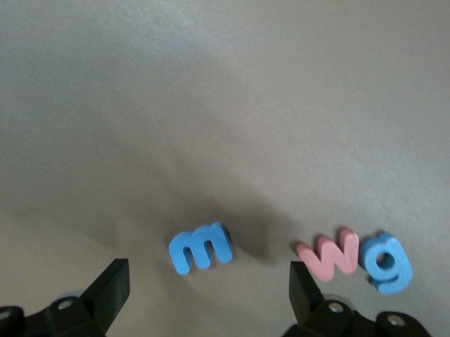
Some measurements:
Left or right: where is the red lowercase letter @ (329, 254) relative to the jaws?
right
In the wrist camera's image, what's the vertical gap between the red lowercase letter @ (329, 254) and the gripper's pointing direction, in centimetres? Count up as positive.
1.4
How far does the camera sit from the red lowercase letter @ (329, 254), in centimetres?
15.9
